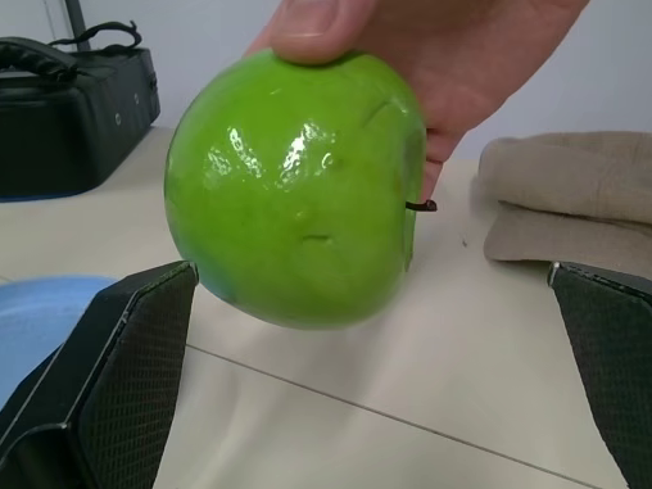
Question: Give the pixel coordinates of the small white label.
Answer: not in view

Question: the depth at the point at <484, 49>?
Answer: 17.5 centimeters

